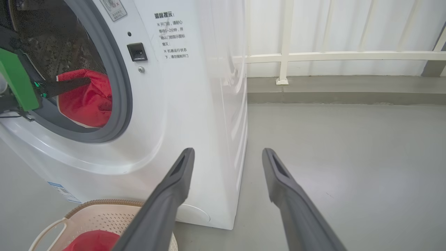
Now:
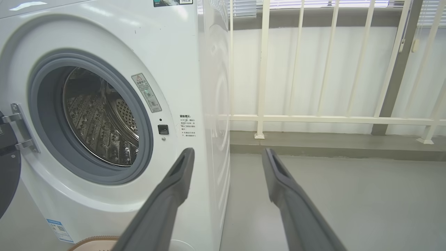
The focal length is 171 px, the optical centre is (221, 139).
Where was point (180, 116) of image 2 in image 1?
[156, 17]
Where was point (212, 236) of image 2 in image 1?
[226, 202]
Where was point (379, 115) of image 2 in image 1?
[442, 48]
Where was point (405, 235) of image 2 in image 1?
out of view
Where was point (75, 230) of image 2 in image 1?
[78, 192]
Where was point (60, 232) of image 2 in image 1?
[65, 194]
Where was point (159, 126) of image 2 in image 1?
[129, 47]
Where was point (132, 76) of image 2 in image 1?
out of view
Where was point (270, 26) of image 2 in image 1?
out of view
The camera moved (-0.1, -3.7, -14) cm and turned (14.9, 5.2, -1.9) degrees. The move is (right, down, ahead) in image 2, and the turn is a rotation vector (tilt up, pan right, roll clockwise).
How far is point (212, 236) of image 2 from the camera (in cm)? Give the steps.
In image 1: (226, 202)
Lens distortion: small
With the camera's turn undone = (226, 202) rotated by (-14.9, -5.2, 1.9) degrees = (207, 259)
Shift in y = 259 − 236 = 23 px
Pixels from centre = 259 − 139 = 120 px
Depth = (focal length × move down − pixels from centre × move ahead) / shift = (171 × (-3.7) − 120 × (-14)) / 23 = (-632.7 − (-1680)) / 23 = 1047.3 / 23 = 45.5 cm
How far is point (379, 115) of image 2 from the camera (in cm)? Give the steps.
In image 1: (442, 48)
Lens distortion: too large to triangulate
Depth ≈ 118.7 cm
